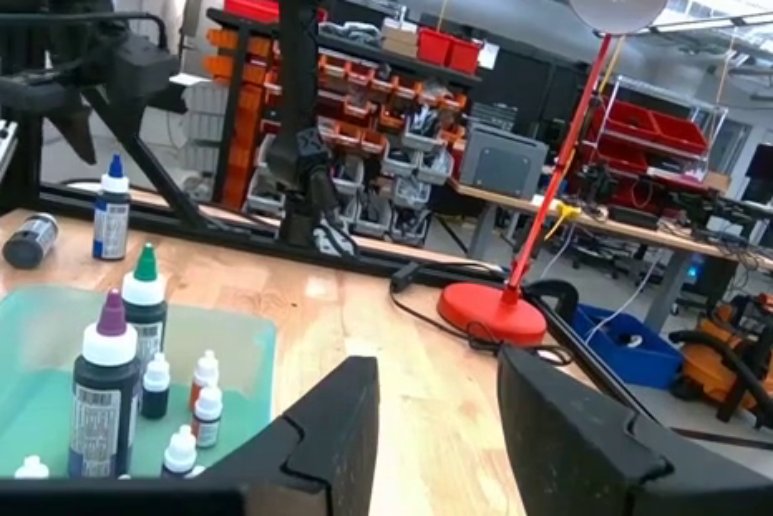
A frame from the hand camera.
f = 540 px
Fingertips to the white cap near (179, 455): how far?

25.8 centimeters

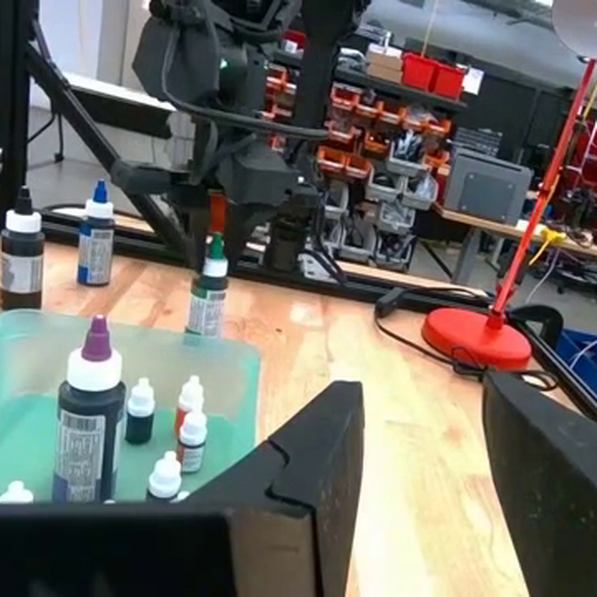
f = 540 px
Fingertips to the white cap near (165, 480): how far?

25.7 centimeters

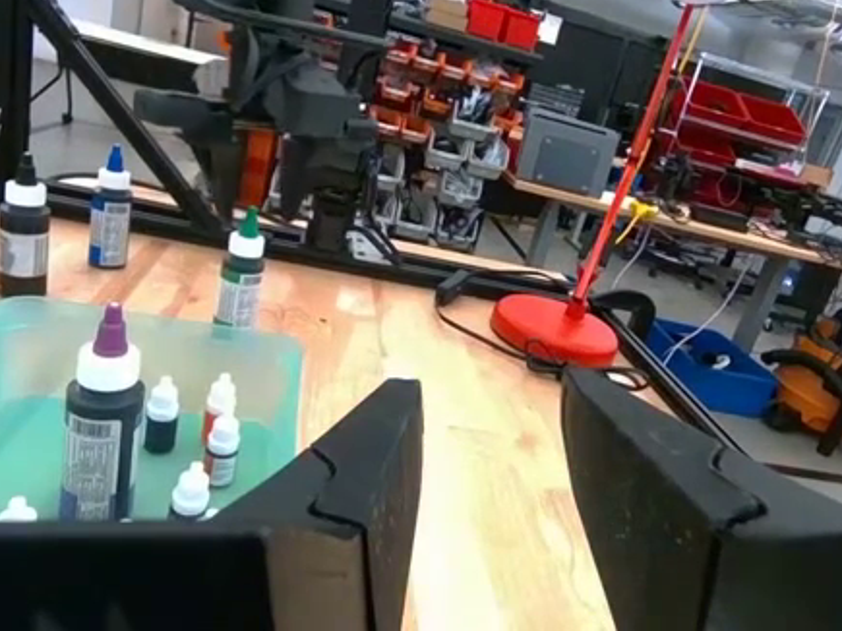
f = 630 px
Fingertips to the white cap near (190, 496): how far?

25.8 centimeters

